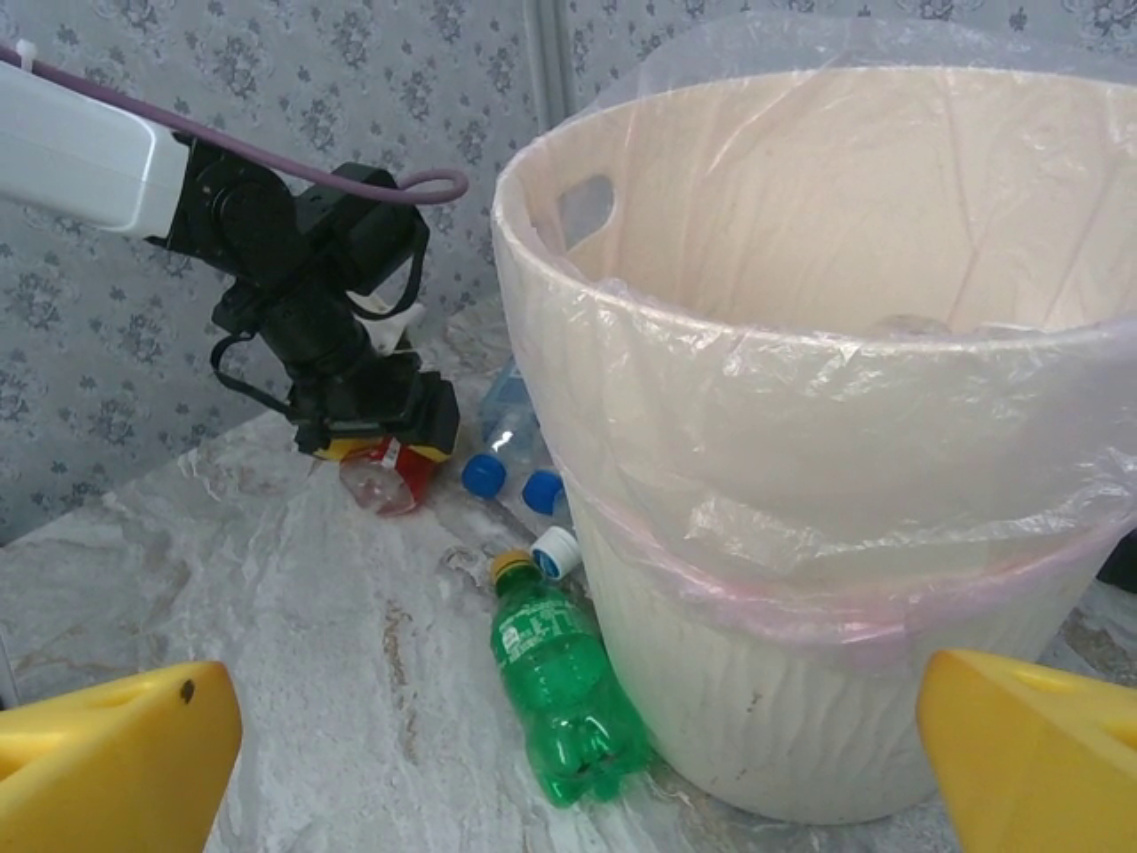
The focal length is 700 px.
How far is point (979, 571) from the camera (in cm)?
19.7
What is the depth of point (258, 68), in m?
0.62
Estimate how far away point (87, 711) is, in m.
0.07
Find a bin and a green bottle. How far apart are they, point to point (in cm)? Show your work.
Bin: at (830, 487), depth ~ 17.2 cm
Green bottle: at (587, 736), depth ~ 34.5 cm
Offset across the image ~ 15.0 cm
Depth offset = 34.5 - 17.2 = 17.3 cm
Straight-line distance = sqrt(offset across the image**2 + depth offset**2) = sqrt(15.0**2 + 17.3**2) = 22.9 cm
